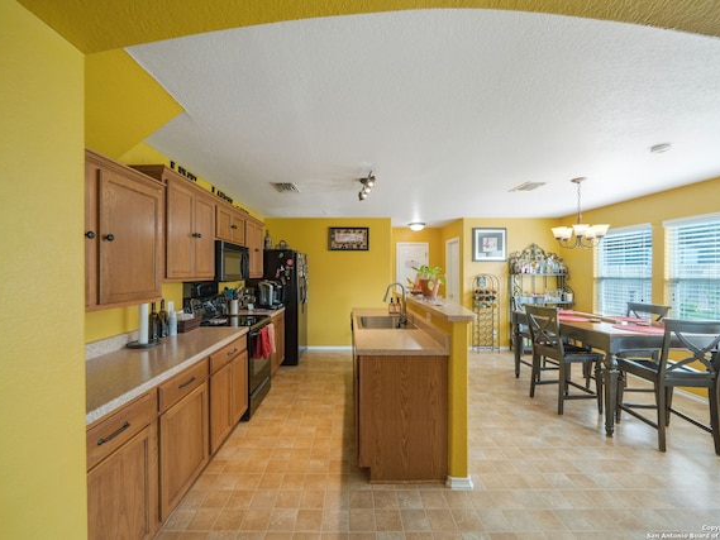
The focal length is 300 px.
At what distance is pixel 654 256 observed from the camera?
392 centimetres

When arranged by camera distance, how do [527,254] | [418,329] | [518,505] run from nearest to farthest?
[518,505] → [418,329] → [527,254]

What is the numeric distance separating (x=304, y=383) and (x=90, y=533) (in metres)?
2.79

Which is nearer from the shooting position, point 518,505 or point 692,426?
point 518,505

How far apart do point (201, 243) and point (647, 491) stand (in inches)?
144

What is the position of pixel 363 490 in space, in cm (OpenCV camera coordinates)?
(2, 142, 195)

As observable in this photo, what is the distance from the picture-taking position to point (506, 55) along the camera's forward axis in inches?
54.8

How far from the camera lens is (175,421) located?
163 cm

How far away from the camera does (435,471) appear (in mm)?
2023

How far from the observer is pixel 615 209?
4.51 meters

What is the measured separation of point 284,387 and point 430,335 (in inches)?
86.3

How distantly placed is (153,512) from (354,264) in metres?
4.36

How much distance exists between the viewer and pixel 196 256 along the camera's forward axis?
250 centimetres

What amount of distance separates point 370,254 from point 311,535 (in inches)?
169

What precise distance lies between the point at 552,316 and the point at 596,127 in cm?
185

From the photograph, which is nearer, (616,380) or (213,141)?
(213,141)

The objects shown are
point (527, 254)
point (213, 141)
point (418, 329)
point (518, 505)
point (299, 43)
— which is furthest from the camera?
point (527, 254)

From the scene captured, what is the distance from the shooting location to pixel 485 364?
4.71 metres

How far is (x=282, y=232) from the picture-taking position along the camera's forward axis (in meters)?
5.45

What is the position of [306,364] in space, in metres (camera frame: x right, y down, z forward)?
(-0.84, 1.46, 4.62)

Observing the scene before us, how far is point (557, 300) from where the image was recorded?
17.1 feet

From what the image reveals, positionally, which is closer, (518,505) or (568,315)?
(518,505)

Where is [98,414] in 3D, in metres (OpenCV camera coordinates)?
(-0.98, 0.54, 1.09)
